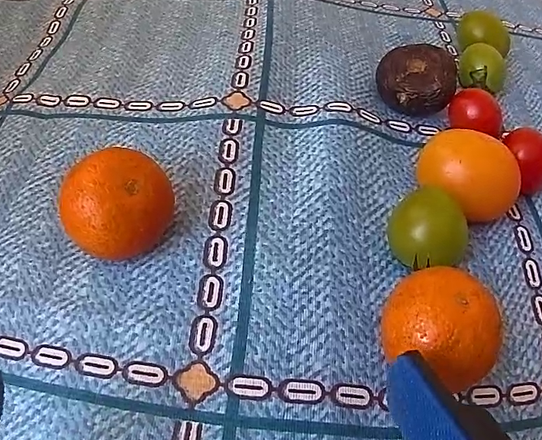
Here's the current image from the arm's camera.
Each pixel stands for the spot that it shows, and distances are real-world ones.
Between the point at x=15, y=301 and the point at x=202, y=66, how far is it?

6.2 in

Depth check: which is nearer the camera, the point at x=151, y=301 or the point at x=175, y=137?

The point at x=151, y=301

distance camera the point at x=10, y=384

5.1 in

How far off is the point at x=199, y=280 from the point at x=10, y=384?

2.9 in

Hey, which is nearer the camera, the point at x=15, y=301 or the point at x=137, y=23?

The point at x=15, y=301

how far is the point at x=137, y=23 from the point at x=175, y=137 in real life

4.5 in

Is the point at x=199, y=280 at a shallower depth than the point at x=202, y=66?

Yes

